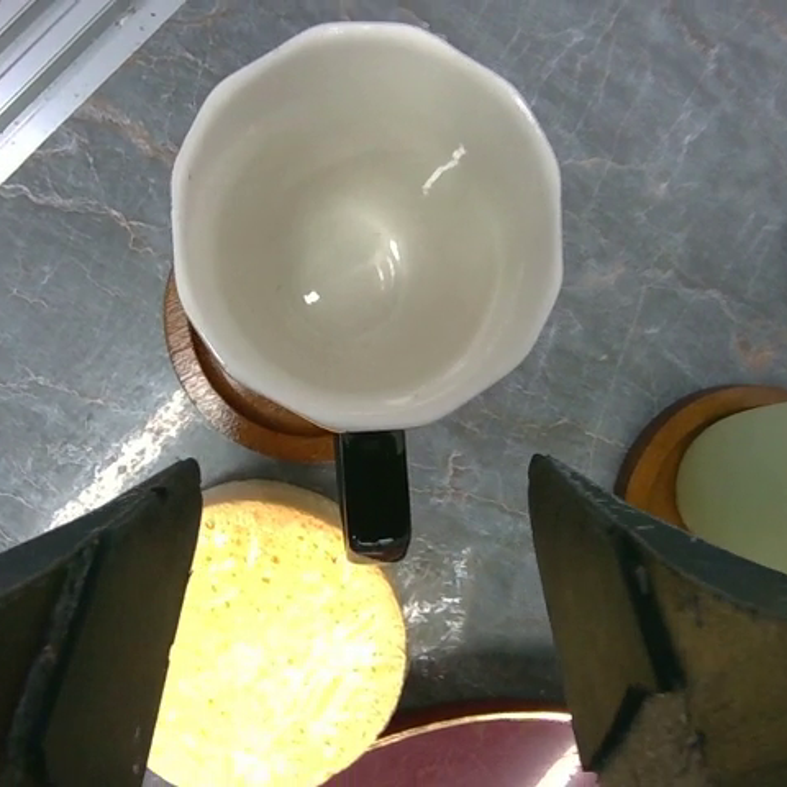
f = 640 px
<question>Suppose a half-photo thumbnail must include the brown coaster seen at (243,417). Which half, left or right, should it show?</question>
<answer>left</answer>
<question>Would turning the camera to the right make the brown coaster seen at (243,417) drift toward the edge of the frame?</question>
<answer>yes</answer>
